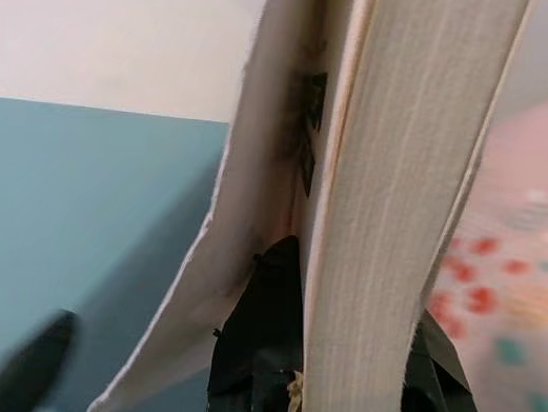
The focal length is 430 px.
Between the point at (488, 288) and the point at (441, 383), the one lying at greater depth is the point at (488, 288).
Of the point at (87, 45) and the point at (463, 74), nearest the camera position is the point at (463, 74).
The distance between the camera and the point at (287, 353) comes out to 6.7 centimeters.
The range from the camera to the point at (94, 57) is 85.4 centimeters.
